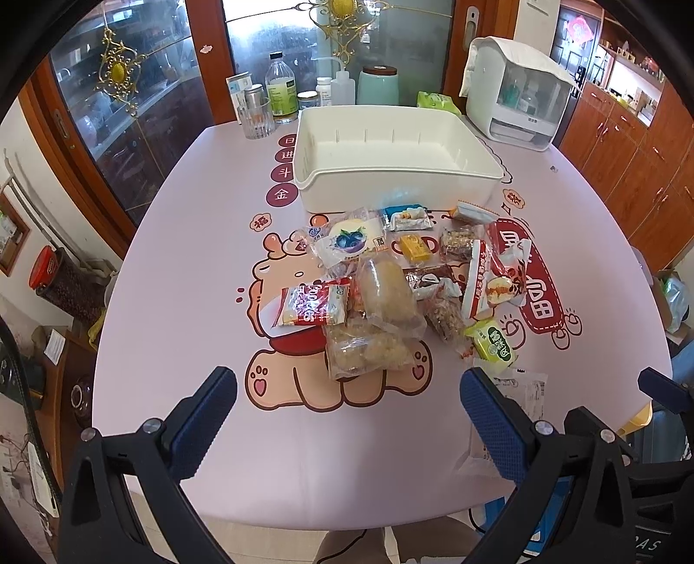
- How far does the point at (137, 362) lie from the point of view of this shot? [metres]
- 0.276 metres.
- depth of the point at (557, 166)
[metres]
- 0.516 metres.
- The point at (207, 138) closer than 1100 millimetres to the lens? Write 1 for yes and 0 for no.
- 1
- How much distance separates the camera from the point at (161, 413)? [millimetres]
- 246 millimetres.
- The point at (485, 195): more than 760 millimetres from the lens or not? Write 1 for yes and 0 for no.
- 0
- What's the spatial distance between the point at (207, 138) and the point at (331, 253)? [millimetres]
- 591 millimetres.
